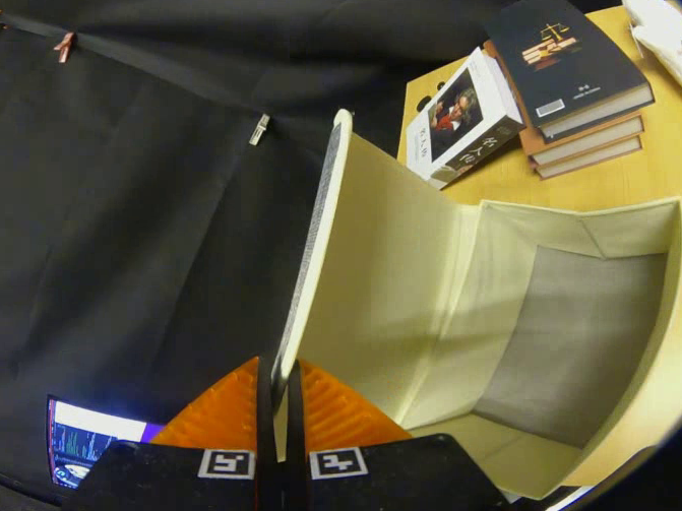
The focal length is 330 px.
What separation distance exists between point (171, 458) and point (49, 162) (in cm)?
101.3

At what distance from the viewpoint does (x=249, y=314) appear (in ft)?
3.001

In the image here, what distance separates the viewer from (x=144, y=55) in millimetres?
671

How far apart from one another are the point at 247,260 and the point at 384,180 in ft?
2.511

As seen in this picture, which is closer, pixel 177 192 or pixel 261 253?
pixel 177 192

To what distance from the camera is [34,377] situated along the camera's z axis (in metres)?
0.594

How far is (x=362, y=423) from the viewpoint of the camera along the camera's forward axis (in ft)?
0.316

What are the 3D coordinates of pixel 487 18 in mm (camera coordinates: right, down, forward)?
(333, -524, 458)

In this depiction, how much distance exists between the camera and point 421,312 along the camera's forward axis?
244 mm

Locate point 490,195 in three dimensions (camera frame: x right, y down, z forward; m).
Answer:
(0.245, -0.103, 0.495)

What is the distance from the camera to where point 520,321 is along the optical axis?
362 millimetres

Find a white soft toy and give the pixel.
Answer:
(680, 50)

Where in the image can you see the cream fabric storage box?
(670, 273)

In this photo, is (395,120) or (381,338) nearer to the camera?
(381,338)

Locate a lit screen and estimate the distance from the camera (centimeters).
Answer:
[85,441], 52.4 centimeters

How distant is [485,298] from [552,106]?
0.254 m

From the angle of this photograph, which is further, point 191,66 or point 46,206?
point 191,66

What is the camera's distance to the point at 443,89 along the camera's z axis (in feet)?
1.719

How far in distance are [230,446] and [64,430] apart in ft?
2.899

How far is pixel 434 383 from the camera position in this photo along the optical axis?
0.908 ft

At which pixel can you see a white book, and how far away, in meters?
(461, 116), 0.453 meters
